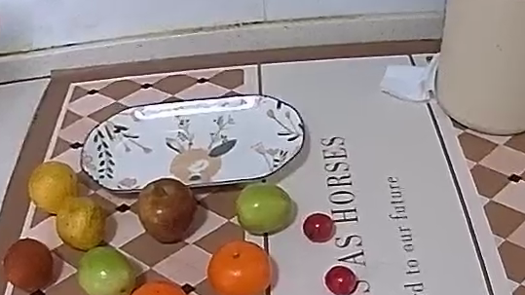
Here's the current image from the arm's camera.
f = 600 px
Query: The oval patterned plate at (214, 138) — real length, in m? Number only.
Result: 0.286
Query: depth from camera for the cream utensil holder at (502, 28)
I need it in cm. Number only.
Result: 64.6
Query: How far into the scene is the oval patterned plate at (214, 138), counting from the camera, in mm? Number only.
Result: 771
